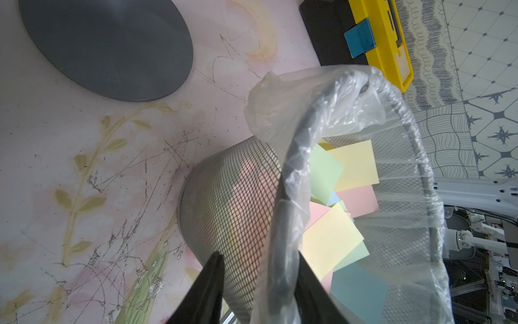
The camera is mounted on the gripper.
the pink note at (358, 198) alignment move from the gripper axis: 0.130 m right, 0.057 m down
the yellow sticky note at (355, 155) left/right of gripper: right
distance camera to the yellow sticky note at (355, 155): 0.213 m
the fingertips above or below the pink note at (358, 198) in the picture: below
